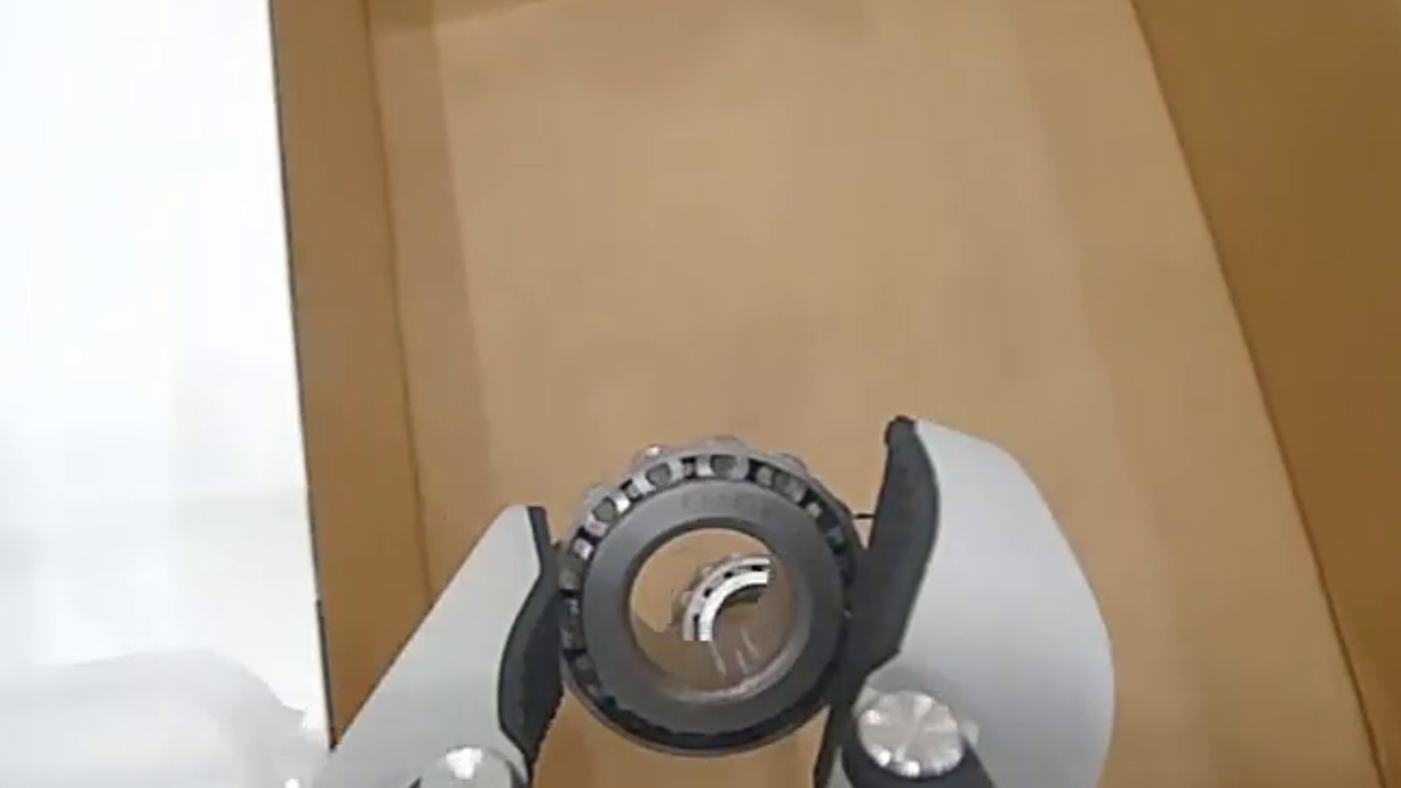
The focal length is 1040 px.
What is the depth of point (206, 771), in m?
0.236
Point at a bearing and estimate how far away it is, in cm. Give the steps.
Location: (706, 503)
Edges: (704, 448), (717, 755)
Span in the image = √((717 - 704)² + (755 - 448)²) = 307 px
Actual span ≈ 3.6 cm
Depth = focal length · actual span / span in the image = 1040 · 3.6 / 307 = 12.2 cm
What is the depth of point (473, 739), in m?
0.094
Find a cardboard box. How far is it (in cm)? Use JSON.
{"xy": [778, 122], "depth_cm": 25.6}
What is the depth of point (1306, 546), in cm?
22.1
